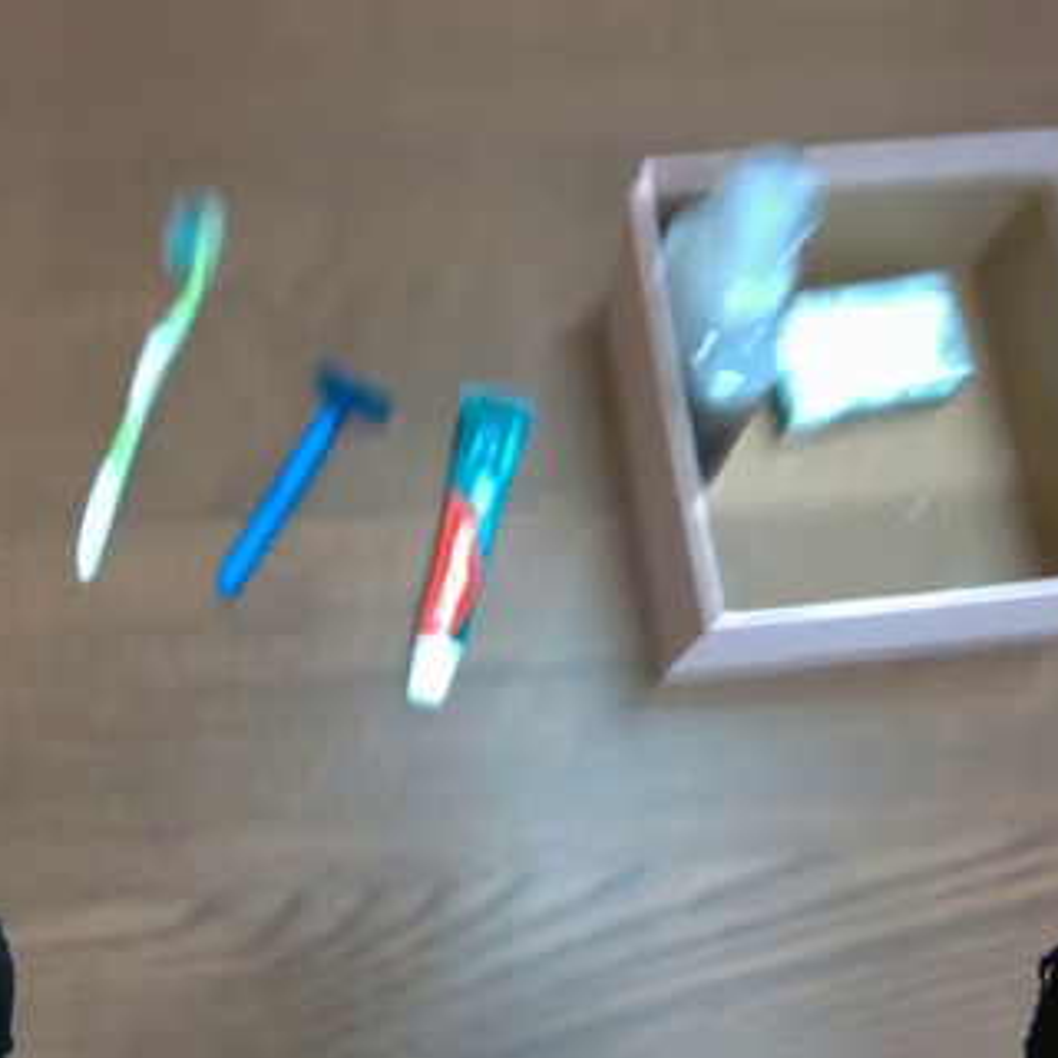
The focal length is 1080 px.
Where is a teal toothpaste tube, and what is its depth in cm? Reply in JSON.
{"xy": [494, 414], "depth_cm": 48.6}
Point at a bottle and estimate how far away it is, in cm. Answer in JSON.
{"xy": [735, 236], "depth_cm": 34.9}
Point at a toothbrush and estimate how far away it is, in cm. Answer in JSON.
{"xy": [200, 213], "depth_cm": 51.1}
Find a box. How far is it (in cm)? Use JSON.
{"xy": [957, 527], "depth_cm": 49.5}
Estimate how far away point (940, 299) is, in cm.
49.2
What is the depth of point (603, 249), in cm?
51.9
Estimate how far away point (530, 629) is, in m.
0.473
